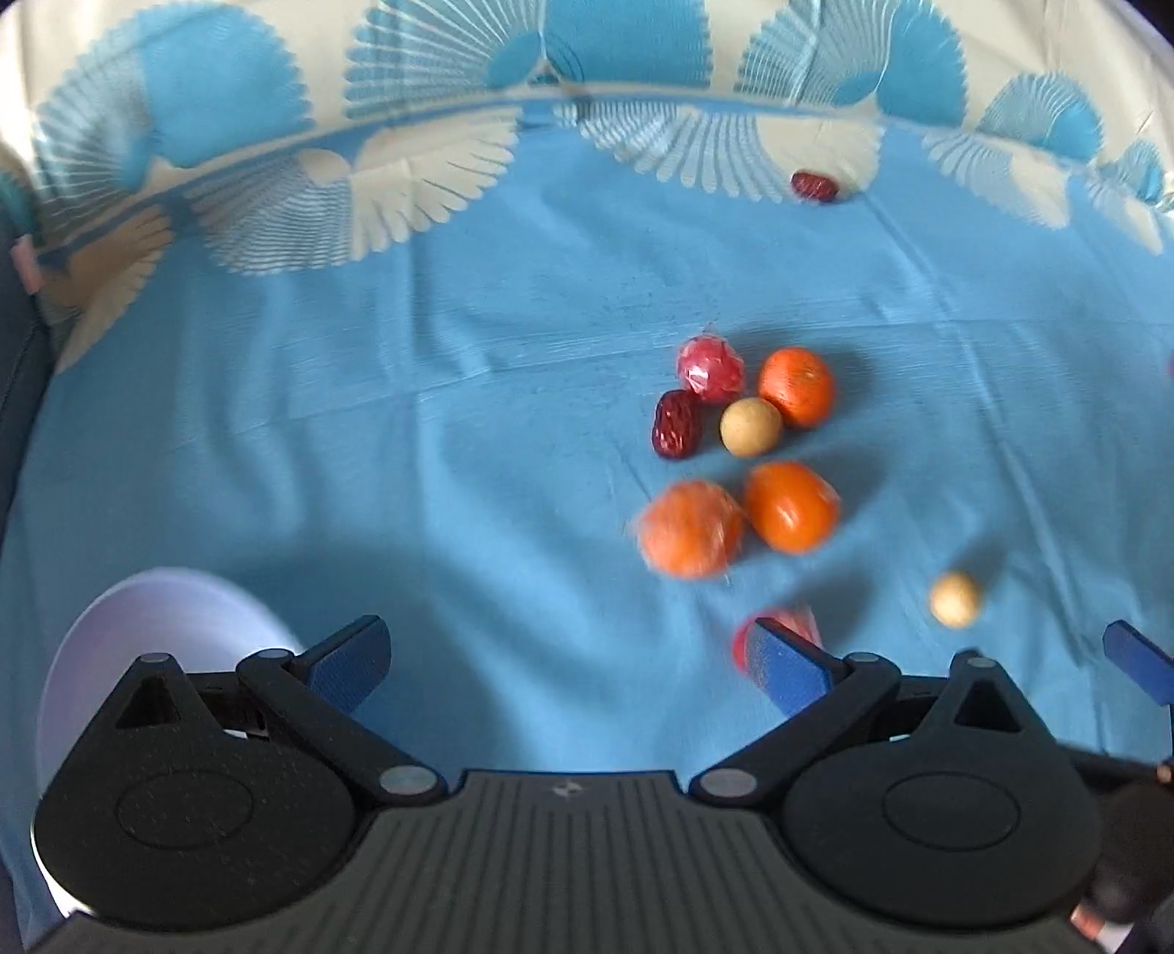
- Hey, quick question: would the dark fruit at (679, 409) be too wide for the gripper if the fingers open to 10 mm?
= Yes
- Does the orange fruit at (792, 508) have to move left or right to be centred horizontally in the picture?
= left
